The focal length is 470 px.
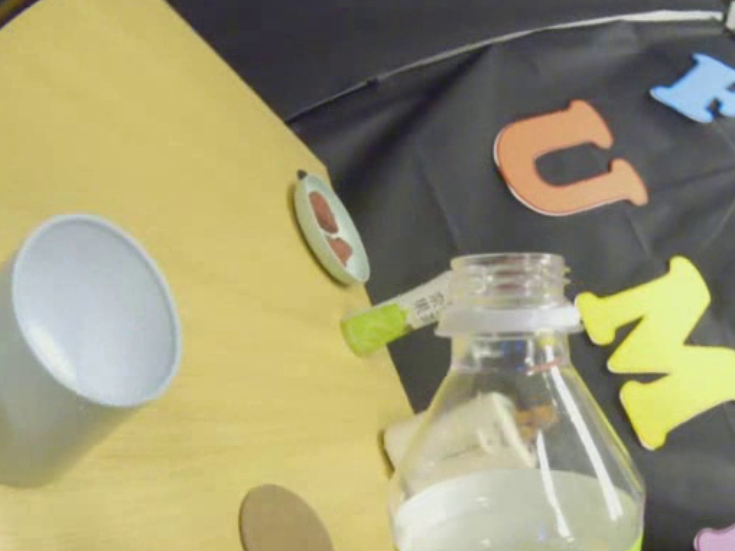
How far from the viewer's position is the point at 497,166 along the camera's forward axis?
942 mm

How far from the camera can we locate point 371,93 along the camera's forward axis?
1095 millimetres

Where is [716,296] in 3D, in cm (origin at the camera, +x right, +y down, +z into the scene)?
(67.4, 1.6, 73.0)

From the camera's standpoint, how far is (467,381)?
0.10m

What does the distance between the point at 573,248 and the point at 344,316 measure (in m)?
0.47

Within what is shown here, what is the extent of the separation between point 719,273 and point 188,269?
3.018ft

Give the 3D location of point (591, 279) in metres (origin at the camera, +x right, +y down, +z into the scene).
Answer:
(0.418, -0.002, 0.810)

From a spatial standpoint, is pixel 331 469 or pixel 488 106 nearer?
pixel 331 469

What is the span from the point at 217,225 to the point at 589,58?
1040mm

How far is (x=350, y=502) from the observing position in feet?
1.42

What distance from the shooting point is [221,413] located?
0.35 m

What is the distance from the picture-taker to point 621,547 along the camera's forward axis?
2.64 inches

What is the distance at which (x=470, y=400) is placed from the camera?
9.2 centimetres

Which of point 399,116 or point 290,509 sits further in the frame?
point 399,116

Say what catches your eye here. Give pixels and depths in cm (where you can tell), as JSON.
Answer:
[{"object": "table", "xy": [142, 176]}, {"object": "white cup", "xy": [48, 351]}, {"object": "round brown coaster", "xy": [286, 544], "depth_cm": 30.5}, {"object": "small round disc", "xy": [329, 228]}, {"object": "small tube", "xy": [394, 316]}, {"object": "bottle", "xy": [517, 522], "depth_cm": 7.3}]

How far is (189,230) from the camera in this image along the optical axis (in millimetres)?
451

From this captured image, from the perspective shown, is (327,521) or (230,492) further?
(327,521)

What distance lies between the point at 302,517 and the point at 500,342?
34.6cm
